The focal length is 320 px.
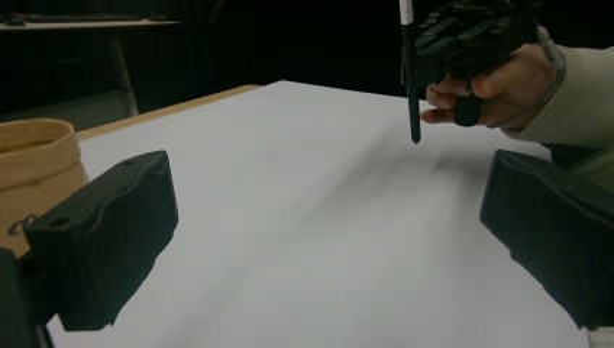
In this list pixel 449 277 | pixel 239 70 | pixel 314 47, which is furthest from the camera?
pixel 239 70

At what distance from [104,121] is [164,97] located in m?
0.76

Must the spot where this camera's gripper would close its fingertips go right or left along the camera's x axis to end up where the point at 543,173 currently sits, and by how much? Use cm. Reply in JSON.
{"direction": "right", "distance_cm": 4.6}

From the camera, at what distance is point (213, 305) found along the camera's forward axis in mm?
179

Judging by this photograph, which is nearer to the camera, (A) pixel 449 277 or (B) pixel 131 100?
(A) pixel 449 277

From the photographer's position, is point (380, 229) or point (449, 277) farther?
point (380, 229)

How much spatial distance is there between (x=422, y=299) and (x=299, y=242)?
0.09 meters

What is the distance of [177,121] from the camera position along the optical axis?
470 mm

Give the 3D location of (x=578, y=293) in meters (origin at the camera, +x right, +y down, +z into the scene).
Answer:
(0.052, 0.023, 0.060)

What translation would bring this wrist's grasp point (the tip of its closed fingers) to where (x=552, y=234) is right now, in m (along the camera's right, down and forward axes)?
(0.046, 0.017, -0.043)

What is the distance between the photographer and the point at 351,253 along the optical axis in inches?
8.70

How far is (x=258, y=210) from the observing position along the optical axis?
26.5 centimetres

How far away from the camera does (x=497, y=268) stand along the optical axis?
0.21m

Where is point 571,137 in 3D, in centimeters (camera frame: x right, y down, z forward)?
(24.4, -3.4, 28.7)

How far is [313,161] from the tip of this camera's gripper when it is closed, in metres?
0.25

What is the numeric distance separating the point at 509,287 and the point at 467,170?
0.17 metres

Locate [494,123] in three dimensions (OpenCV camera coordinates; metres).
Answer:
(0.185, -0.050, 0.309)

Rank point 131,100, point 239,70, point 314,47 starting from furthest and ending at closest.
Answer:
point 131,100
point 239,70
point 314,47

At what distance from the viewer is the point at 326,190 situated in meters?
0.30

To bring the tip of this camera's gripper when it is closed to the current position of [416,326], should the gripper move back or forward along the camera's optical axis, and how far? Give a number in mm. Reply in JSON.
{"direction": "forward", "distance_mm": 61}

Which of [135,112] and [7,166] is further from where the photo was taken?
[135,112]

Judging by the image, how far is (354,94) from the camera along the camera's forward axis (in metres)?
0.63

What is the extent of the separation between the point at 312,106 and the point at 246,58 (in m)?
1.05

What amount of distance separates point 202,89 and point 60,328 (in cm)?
268.4

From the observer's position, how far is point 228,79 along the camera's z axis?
1.52m

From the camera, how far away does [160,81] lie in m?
2.30

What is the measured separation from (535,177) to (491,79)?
0.22m
